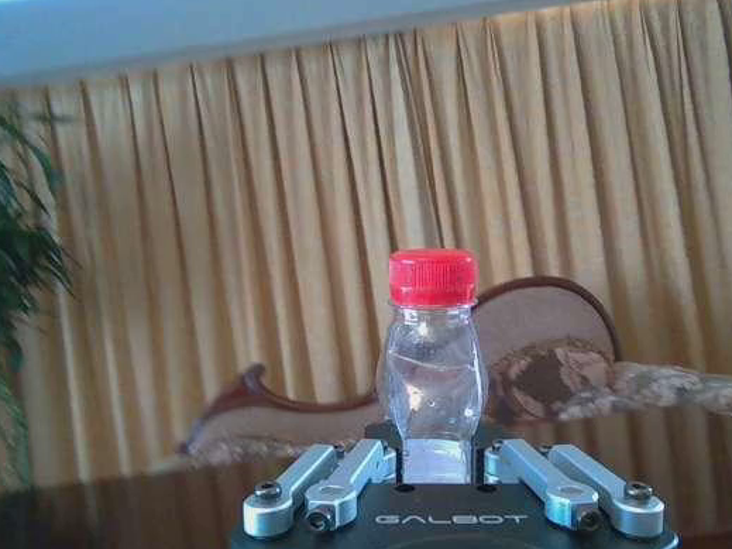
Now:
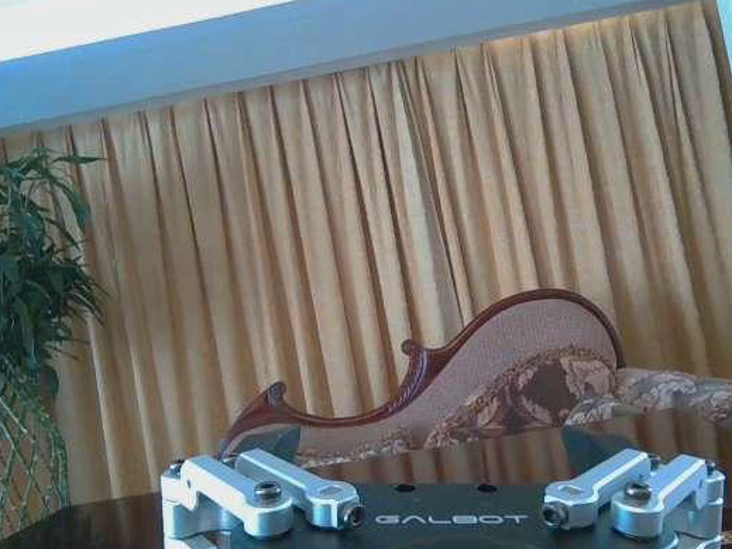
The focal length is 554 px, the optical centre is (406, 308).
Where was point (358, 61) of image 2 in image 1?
[355, 29]
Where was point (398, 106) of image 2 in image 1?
[395, 81]
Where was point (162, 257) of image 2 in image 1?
[141, 229]
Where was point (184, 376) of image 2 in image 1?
[159, 354]
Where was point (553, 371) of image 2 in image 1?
[548, 362]
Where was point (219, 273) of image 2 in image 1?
[200, 248]
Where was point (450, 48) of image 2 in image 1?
[452, 22]
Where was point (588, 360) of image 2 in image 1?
[585, 352]
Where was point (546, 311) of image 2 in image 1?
[541, 299]
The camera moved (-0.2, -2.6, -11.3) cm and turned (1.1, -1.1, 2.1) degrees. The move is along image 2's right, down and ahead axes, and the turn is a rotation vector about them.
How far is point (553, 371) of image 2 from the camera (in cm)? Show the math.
Match in image 1: (548, 362)
Lens distortion: small
Without the rotation = (548, 362) rotated by (-1.1, 1.1, -2.1) degrees = (562, 368)
Disparity in x = 562 - 553 = 9 px, too small to triangulate
Depth by eye ~ 188.4 cm
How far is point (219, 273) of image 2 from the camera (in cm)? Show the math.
Match in image 1: (200, 248)
Lens distortion: small
Without the rotation = (200, 248) rotated by (-1.1, 1.1, -2.1) degrees = (211, 266)
Disparity in x = 211 - 219 = -8 px, too small to triangulate
Depth by eye ~ 279.6 cm
